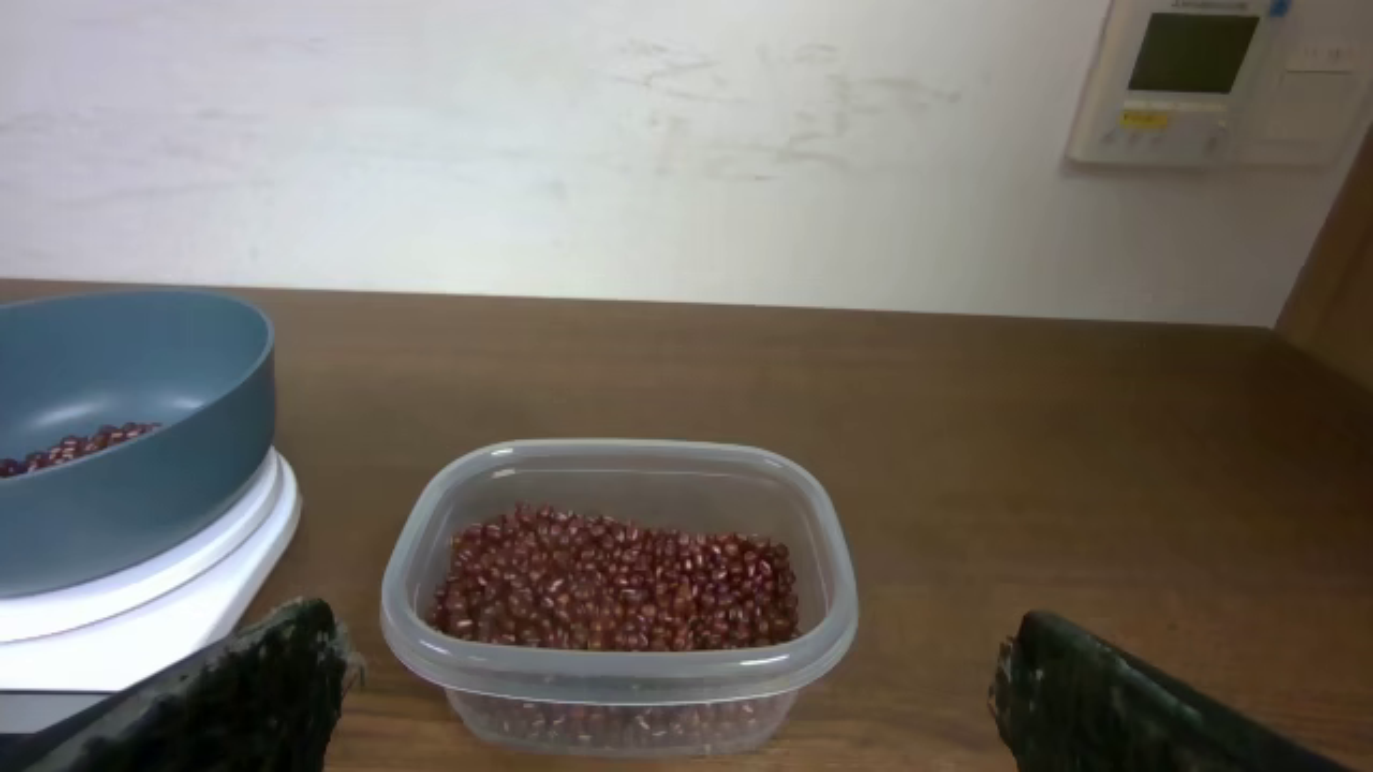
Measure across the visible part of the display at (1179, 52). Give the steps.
Real span ≈ 7.9 cm
Opposite edges: (1141, 51), (1246, 55)
Apparent span = √((1246 - 1141)² + (55 - 51)²) = 105 px
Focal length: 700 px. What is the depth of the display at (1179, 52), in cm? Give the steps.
Depth = focal length × real span / apparent span = 700 × 7.9 / 105 = 52.7 cm
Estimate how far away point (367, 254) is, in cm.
60.2
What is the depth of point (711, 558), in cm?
29.3
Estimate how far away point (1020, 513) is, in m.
0.389
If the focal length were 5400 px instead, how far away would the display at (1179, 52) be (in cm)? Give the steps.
Depth = focal length × real span / apparent span = 5400 × 7.9 / 105 = 406.3 cm
